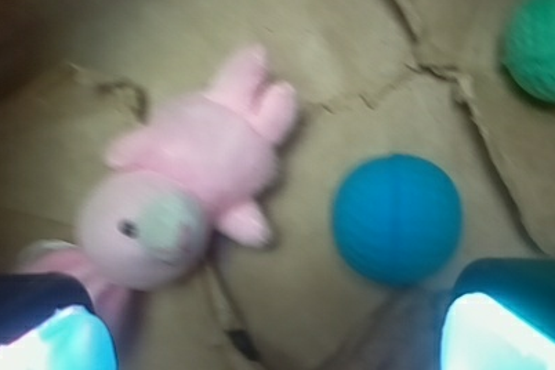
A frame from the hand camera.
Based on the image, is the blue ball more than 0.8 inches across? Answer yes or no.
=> Yes.
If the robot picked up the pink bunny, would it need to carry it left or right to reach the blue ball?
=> Right.
